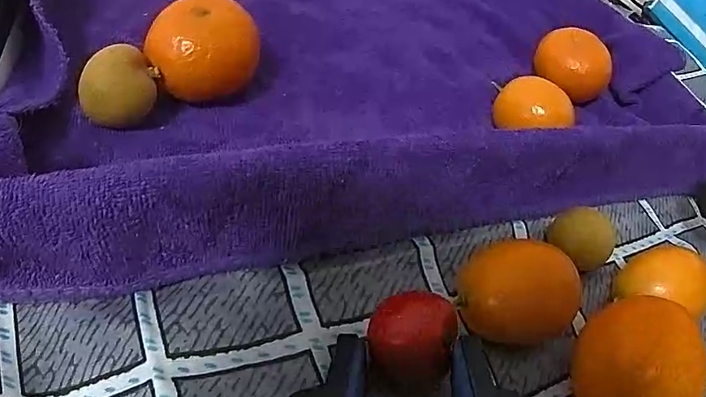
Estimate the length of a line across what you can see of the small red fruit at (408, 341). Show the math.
True size ≈ 2.5 cm
Endpoints: (396, 387), (423, 291)
Size in the image = √((423 − 396)² + (387 − 291)²) = 100 px
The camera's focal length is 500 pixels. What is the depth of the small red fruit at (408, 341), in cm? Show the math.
Depth = focal length × true size ÷ size in the image = 500 × 2.5 ÷ 100 = 12.5 cm
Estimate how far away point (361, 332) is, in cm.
13.0
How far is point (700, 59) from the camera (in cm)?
36.9
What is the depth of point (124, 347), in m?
0.105
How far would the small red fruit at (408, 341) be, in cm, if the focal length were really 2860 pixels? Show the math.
Depth = focal length × true size ÷ size in the image = 2860 × 2.5 ÷ 100 = 71.5 cm
